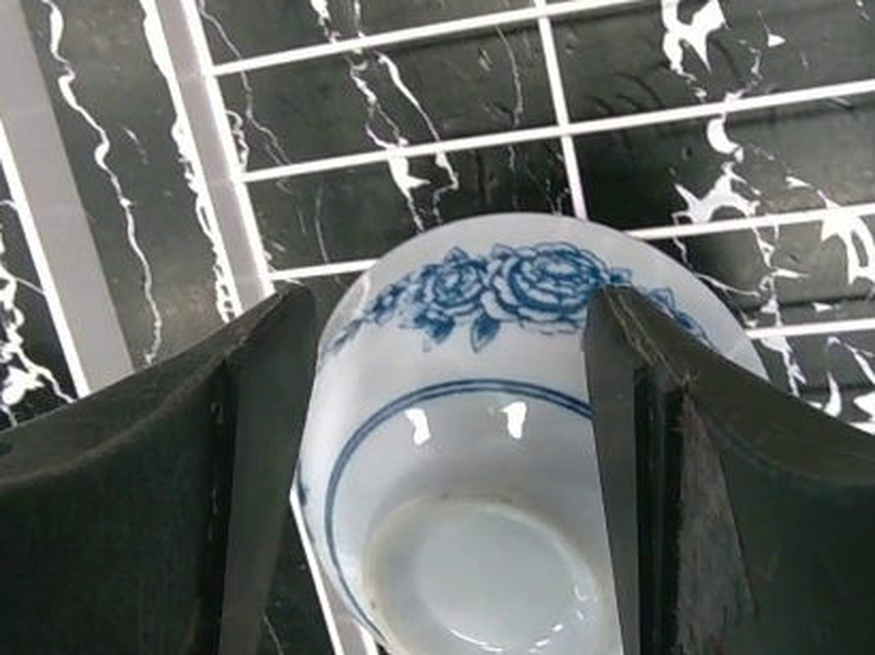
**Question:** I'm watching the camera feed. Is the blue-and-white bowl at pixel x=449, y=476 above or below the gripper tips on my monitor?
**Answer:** below

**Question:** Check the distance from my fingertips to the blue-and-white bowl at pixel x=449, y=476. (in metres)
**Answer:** 0.032 metres

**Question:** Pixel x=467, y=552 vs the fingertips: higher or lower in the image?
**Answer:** lower

